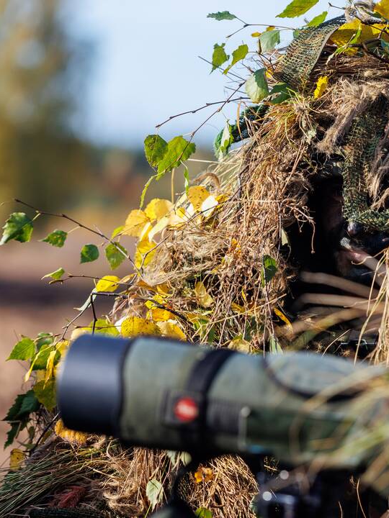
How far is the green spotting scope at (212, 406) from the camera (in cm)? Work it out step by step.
Edge pixels: (55, 383), (346, 412)
Real size ≈ 27.9 cm
Size in the image = √((346 − 55)² + (412 − 383)²) = 292 px
Focal length ≈ 3260 px
Depth = focal length × real size ÷ size in the image = 3260 × 27.9 ÷ 292 = 311.5 cm
